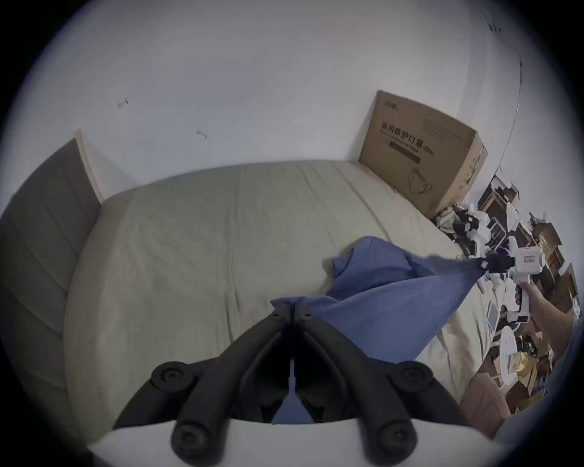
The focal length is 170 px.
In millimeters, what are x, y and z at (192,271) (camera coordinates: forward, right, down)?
(350, -230, 86)

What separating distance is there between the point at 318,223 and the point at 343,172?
1.482ft

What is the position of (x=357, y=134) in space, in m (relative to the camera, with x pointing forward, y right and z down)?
(0.882, 0.393, -0.602)

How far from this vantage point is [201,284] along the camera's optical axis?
1.091ft

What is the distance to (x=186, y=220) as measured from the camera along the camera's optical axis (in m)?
0.458

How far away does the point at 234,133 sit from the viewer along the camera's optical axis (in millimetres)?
644

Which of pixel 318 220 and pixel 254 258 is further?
pixel 318 220

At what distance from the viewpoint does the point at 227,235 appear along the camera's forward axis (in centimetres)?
44.0

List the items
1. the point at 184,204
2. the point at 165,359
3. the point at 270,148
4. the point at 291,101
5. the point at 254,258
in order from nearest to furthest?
the point at 165,359
the point at 254,258
the point at 184,204
the point at 291,101
the point at 270,148

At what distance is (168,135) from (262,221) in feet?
1.841

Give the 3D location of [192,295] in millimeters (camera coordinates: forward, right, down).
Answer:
(313, -210, 128)

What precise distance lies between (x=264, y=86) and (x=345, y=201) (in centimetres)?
58.9

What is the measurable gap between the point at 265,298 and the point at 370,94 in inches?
43.58

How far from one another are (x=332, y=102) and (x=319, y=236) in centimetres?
71.4

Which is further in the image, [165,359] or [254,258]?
[254,258]

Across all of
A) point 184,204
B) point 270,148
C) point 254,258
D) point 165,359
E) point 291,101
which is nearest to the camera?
point 165,359

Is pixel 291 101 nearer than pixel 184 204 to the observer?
No

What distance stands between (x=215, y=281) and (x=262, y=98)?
715 millimetres

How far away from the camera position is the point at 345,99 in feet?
2.269

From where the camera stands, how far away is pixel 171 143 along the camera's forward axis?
545mm

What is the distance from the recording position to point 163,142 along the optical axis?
0.521 metres

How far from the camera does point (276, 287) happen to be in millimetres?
358

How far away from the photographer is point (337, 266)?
0.398 m
